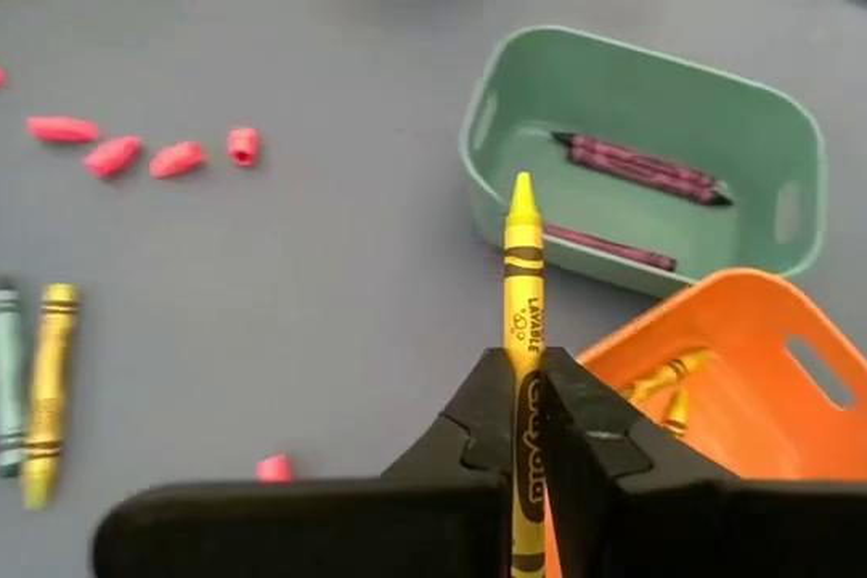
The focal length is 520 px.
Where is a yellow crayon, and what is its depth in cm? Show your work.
Pixel: (56, 323)
Endpoints: (36, 507), (61, 285)
Size in the image = sqrt((61 - 36)**2 + (507 - 285)**2) = 223 px
Real size ~ 9.1 cm
Distance from the camera = focal length * real size / size in the image = 520 * 9.1 / 223 = 21.2 cm
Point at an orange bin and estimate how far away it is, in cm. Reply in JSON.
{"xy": [766, 424], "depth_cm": 23.3}
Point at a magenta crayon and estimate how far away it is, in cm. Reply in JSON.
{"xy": [591, 143], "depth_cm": 28.5}
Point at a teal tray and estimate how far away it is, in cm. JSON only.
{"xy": [570, 81], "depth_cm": 26.8}
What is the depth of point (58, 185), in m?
0.258
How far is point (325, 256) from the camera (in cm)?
25.5
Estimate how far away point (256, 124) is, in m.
0.284
